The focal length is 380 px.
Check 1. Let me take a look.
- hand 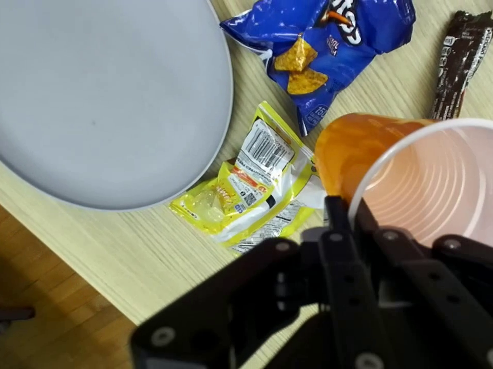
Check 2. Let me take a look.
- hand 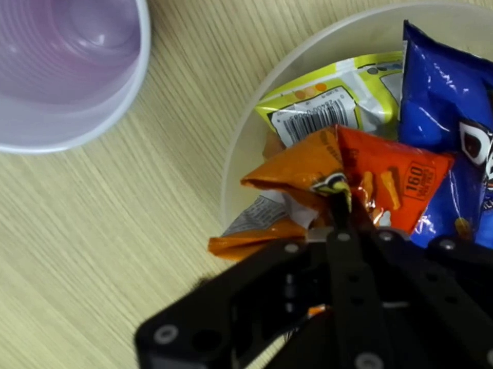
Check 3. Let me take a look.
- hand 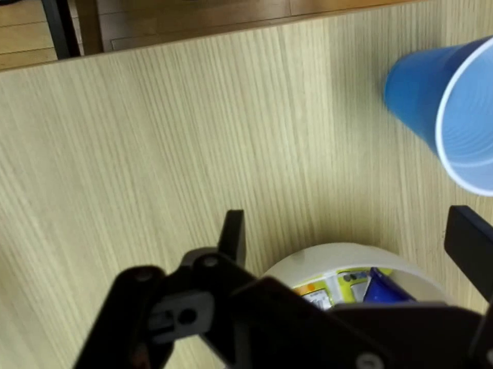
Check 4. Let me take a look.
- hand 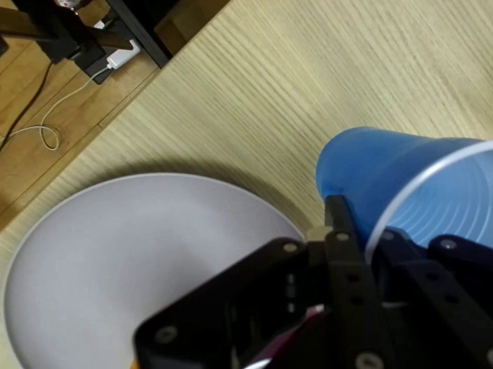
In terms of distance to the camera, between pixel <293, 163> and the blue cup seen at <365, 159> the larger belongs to pixel <293, 163>.
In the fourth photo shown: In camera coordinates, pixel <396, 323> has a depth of 0.088 meters.
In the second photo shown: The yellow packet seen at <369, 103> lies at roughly 0.185 meters from the camera.
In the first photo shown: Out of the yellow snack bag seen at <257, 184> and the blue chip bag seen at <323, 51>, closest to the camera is the blue chip bag.
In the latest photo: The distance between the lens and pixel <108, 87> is 0.978 meters.
